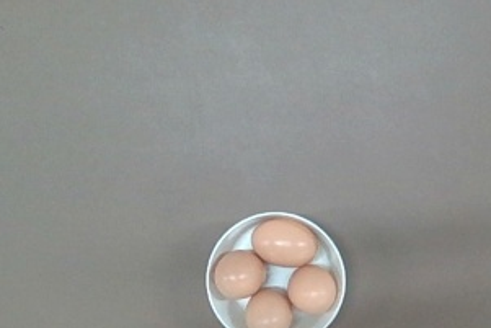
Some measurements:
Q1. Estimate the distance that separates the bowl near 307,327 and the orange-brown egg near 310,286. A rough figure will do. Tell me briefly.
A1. Just about 4 centimetres.

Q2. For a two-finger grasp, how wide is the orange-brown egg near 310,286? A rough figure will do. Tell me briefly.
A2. 4 centimetres or so.

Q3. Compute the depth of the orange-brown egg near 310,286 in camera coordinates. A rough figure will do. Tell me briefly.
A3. Close to 54 centimetres.

